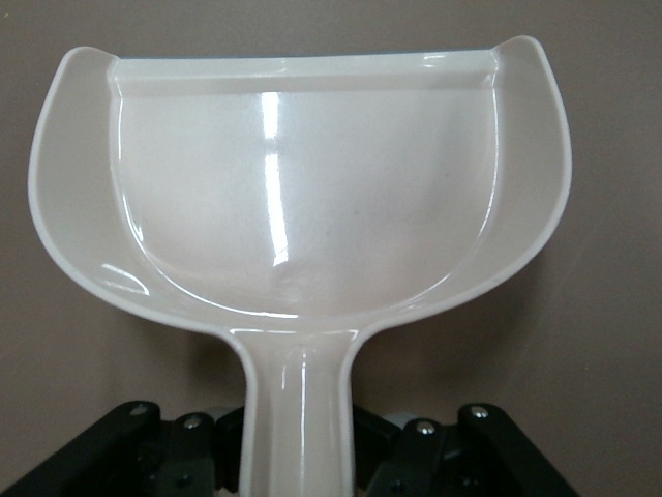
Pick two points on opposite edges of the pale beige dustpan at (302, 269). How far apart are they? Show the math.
Physical size ≈ 16.4 cm
Opposite edges: (67, 276), (525, 264)
Size in the image = √((525 - 67)² + (276 - 264)²) = 458 px
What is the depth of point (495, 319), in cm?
18.7
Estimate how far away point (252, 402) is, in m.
0.12
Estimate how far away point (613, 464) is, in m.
0.17
